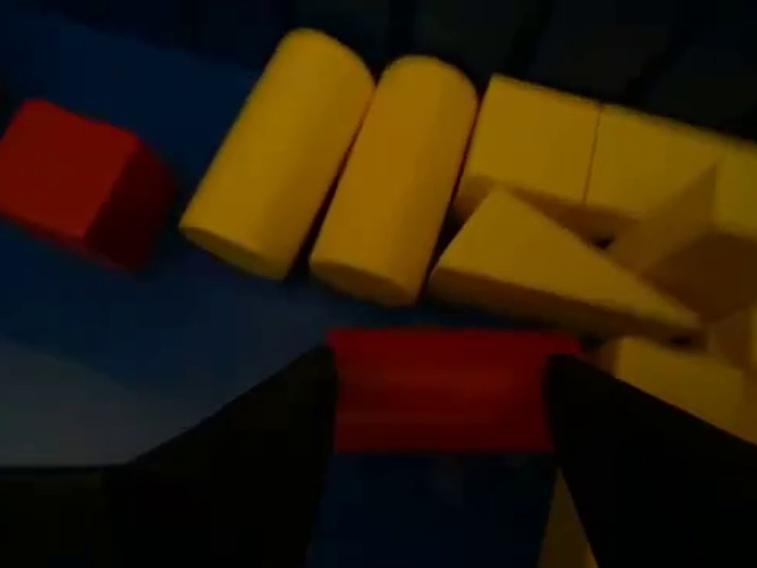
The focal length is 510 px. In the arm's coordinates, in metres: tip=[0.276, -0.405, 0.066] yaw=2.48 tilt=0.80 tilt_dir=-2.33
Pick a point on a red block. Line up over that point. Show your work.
Red block: pixel (445, 393)
Going straight down, the gripper lands at: (442, 374)
Error right in the image ≈ 0.002 m
Error up in the image ≈ -0.004 m
Image right, in the arm's axes = (cos(yaw), sin(yaw)) = (cos(2.48), sin(2.48)) = (-0.789, 0.614)
Image up, in the arm's axes = (-sin(yaw), cos(yaw)) = (-0.614, -0.789)
Move = error right · image right + error up · image up = 0.002 · (-0.789, 0.614) + (-0.004) · (-0.614, -0.789) = (0.001, 0.004) m
New position = tip + move = (0.276, -0.405) + (0.001, 0.004) = (0.277, -0.401) m
Distance to move = √(0.001² + 0.004²) = 0.004 m
Lined up before moving (within 0.02 m)? 0.004 < 0.02, so yes
